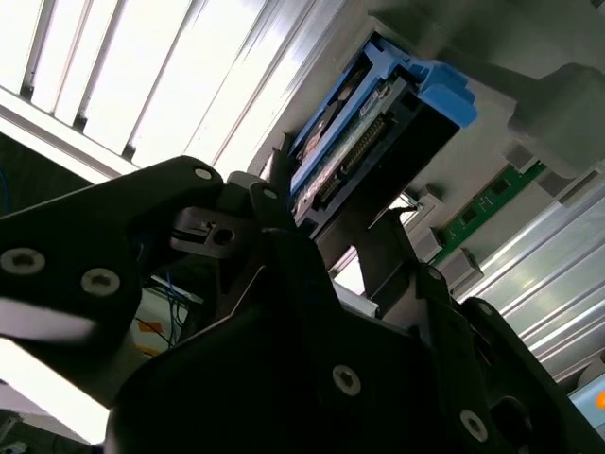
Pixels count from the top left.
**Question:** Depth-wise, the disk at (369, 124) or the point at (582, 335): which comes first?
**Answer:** Pretty sure it's the disk at (369, 124).

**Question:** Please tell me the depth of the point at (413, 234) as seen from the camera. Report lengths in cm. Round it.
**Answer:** The point at (413, 234) sits about 29 cm away.

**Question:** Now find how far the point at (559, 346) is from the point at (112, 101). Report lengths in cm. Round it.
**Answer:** The distance is about 46 cm.

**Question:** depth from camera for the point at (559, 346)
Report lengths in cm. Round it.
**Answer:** The point at (559, 346) sits about 37 cm away.

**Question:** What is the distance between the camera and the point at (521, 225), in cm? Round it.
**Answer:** About 29 cm from the camera.

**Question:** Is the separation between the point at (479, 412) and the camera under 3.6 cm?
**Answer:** no

